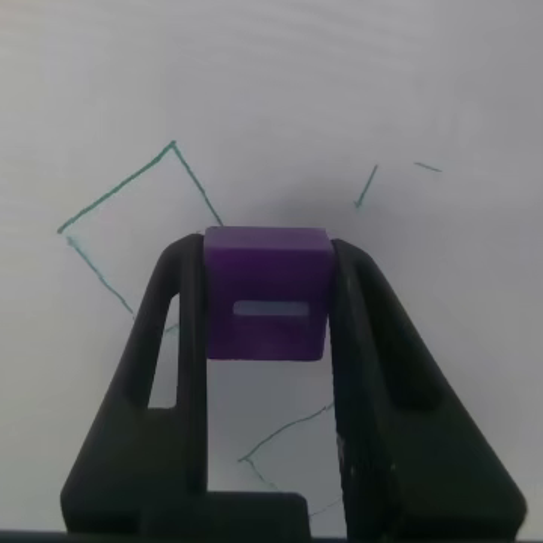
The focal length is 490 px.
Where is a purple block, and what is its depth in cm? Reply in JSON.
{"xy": [270, 264], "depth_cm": 11.3}
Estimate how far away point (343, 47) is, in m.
0.131
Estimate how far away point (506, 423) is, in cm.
19.3
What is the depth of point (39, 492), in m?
0.203
